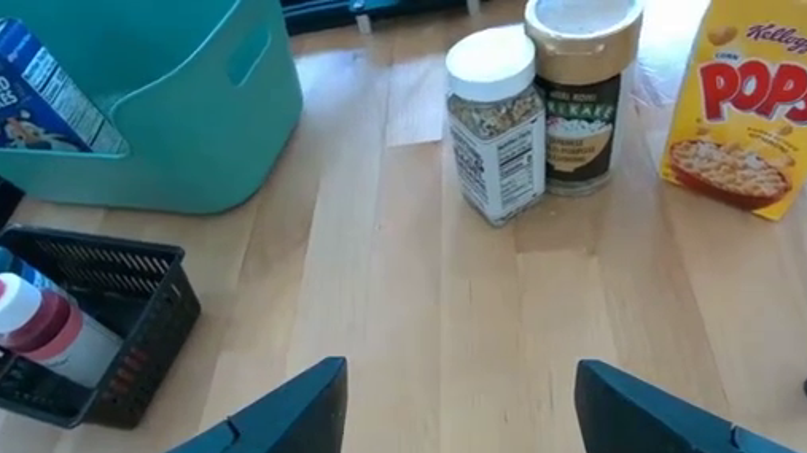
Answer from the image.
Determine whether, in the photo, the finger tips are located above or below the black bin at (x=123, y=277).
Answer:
below
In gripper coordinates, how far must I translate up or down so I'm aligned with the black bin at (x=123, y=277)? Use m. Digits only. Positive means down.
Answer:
0.053
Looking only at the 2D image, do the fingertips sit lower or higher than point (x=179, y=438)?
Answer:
higher
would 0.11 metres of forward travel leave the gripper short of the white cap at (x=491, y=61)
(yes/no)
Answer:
yes
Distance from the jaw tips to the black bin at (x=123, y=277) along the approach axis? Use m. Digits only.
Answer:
0.230
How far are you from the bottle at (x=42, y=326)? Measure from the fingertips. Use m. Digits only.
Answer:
0.249
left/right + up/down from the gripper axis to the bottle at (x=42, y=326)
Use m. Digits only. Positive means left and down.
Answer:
(0.199, 0.050)
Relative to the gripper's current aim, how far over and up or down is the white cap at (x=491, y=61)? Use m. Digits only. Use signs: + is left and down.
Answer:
(-0.029, -0.076)
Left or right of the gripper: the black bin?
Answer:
left
